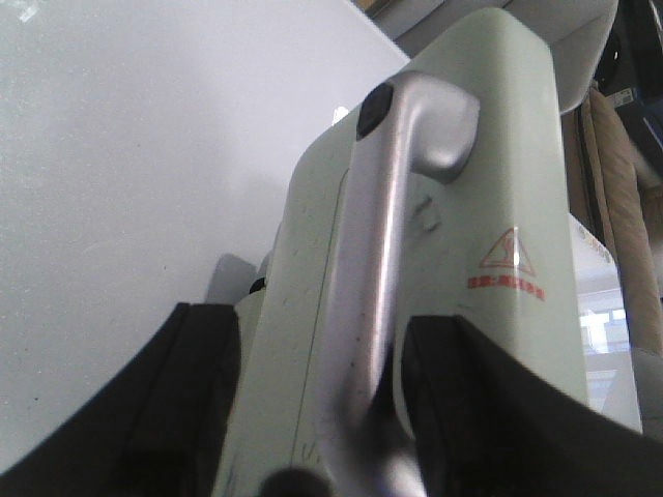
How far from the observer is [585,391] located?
143 millimetres

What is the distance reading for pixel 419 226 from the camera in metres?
0.18

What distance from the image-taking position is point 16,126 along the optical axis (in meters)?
0.29

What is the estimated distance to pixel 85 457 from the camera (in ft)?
0.23

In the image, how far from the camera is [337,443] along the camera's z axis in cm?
11.8

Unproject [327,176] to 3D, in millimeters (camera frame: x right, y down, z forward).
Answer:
(-2, -24, 254)

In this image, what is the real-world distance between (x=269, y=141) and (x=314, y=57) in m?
0.12

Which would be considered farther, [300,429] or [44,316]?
[44,316]

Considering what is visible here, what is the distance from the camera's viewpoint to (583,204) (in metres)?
1.52

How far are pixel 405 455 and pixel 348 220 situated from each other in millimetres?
63

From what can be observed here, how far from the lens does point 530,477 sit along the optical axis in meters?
0.07

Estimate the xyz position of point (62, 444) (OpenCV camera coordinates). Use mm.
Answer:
(-37, 30, 70)

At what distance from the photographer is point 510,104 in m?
0.18

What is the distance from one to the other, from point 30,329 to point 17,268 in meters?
0.03

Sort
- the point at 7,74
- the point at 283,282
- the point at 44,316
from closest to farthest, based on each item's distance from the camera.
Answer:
the point at 283,282 → the point at 44,316 → the point at 7,74

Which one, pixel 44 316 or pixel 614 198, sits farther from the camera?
pixel 614 198

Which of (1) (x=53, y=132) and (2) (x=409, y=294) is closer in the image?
(2) (x=409, y=294)

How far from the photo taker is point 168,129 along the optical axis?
0.36 metres

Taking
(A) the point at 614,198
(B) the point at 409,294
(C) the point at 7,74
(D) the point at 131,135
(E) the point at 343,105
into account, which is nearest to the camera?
(B) the point at 409,294

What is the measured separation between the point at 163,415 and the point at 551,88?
0.19 m

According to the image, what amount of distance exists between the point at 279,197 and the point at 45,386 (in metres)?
0.21

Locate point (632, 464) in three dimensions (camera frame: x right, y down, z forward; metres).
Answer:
(0.039, 0.031, 0.066)

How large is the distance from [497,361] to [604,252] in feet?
3.33
